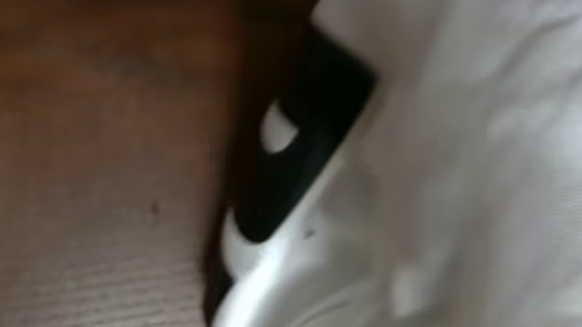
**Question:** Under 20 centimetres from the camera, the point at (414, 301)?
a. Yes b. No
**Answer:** a

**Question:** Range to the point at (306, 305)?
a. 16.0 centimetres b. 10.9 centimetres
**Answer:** a

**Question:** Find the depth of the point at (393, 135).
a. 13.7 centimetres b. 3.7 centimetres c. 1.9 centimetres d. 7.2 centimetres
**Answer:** a

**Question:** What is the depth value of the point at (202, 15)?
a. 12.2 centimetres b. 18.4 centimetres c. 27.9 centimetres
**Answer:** b

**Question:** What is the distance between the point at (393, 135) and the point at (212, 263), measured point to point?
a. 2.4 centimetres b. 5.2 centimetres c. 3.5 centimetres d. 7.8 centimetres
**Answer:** d

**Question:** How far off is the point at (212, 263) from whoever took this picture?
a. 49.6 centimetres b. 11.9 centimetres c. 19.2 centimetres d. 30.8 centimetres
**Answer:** c

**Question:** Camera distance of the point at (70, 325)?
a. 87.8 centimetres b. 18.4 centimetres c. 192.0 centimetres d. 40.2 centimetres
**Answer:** b

